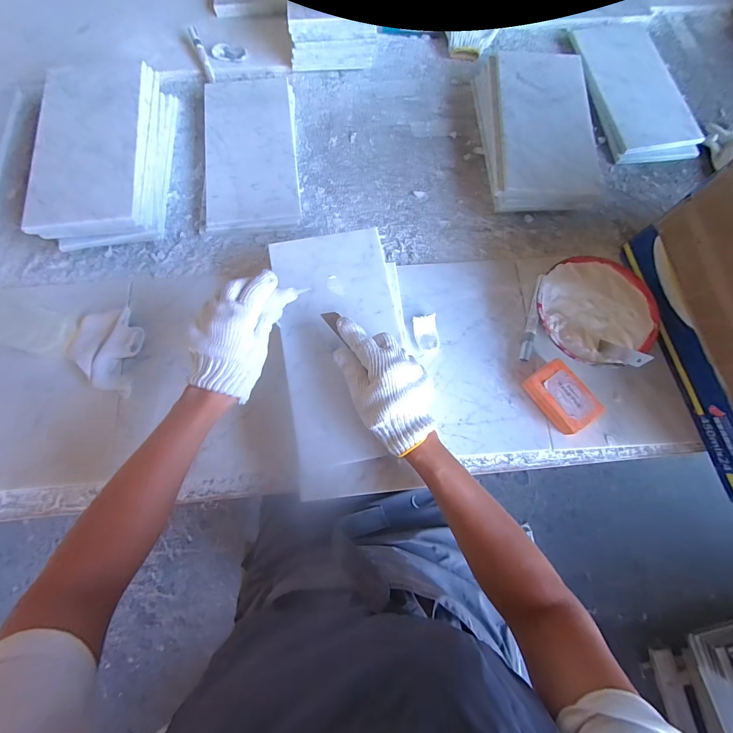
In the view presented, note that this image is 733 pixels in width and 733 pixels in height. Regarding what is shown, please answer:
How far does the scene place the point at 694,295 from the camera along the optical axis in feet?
1.477

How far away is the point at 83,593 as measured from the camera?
268 millimetres

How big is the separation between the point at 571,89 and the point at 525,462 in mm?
663

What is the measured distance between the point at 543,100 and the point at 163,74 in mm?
705

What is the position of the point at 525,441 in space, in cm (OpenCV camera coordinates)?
(22.9, 10.9, 48.2)

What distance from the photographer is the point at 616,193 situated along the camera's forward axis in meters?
0.609

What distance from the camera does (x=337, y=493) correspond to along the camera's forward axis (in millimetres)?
397

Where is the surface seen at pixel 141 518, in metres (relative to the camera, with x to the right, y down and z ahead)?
(-0.204, 0.138, 0.303)

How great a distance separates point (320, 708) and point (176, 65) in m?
0.998

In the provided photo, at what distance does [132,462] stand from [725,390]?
698mm

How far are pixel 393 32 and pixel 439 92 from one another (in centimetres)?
17.8

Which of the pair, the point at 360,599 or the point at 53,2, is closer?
the point at 360,599

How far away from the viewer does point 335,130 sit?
63.6 centimetres

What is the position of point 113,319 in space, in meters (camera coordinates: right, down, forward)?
(-0.370, -0.068, 0.491)

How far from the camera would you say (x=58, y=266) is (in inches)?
21.67

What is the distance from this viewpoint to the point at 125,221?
48.2 centimetres

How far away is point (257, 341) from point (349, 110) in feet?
1.799

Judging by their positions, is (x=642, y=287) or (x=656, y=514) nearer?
(x=642, y=287)

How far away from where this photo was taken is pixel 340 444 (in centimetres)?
39.8

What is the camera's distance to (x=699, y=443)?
47.6cm

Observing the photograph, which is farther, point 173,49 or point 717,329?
point 173,49

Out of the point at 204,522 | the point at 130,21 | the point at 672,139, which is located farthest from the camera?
the point at 204,522

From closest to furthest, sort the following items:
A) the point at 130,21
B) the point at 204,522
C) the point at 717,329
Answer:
1. the point at 717,329
2. the point at 130,21
3. the point at 204,522
